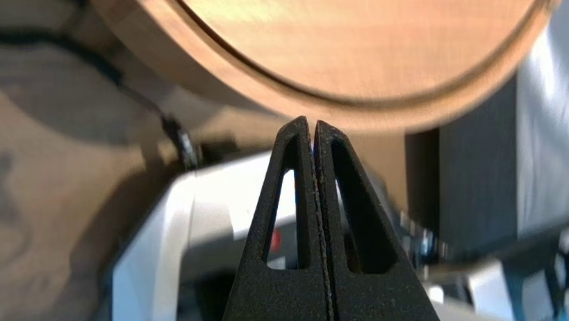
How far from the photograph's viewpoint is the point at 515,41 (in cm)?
35.2

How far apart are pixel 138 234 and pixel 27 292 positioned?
12.29 inches

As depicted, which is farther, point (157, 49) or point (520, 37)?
point (520, 37)

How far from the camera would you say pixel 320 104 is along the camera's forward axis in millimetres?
294

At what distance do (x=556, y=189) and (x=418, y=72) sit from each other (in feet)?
1.794

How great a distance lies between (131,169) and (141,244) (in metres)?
0.242

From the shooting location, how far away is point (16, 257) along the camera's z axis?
2.385 ft

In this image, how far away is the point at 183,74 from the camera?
0.270m

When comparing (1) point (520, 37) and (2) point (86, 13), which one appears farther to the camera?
(2) point (86, 13)

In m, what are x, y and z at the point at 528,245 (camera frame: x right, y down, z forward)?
(0.297, 0.103, 0.555)

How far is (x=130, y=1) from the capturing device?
23.6 cm

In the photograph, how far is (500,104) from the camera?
78.0cm

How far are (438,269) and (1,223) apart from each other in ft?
2.168

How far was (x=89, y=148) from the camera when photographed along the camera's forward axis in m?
0.756

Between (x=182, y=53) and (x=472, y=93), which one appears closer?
(x=182, y=53)

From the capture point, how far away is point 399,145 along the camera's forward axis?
0.981 metres

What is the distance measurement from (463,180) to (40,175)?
770 mm

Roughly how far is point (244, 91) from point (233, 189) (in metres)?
0.378

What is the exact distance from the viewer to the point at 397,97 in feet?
1.048

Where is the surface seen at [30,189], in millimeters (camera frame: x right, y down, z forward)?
(-416, 48, 724)

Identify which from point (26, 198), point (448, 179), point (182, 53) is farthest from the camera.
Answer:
point (448, 179)

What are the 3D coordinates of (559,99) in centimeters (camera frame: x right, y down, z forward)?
(41.5, -9.3, 68.1)

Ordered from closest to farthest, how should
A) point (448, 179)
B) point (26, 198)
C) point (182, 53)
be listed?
point (182, 53) < point (26, 198) < point (448, 179)
